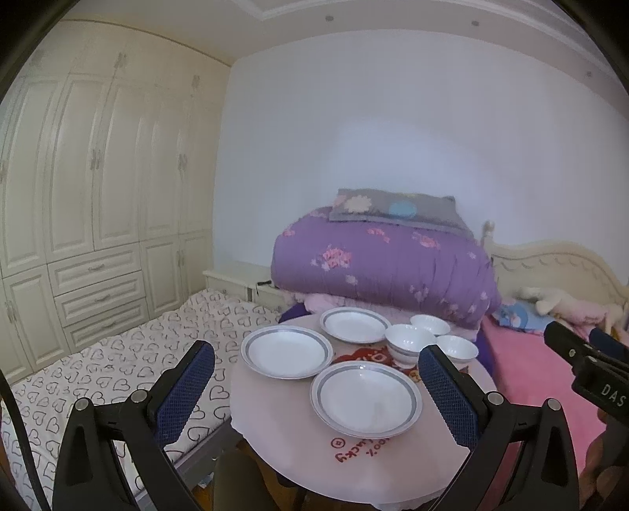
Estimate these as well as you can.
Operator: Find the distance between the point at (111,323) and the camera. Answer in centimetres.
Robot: 138.9 cm
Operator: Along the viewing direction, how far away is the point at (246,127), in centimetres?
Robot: 158.9 cm
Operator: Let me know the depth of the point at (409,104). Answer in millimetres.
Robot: 1052 mm
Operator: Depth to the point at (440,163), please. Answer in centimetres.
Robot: 108.6 cm
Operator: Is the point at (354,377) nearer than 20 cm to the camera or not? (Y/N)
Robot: N
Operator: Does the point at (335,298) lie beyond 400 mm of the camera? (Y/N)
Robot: Y
